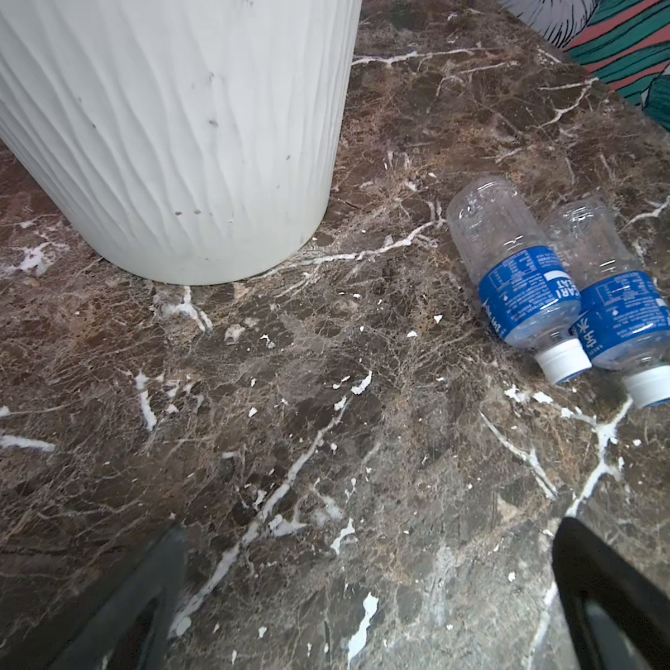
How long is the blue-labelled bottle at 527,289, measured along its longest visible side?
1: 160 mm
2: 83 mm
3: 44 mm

1

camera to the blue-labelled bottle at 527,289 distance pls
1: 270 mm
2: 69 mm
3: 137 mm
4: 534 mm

1

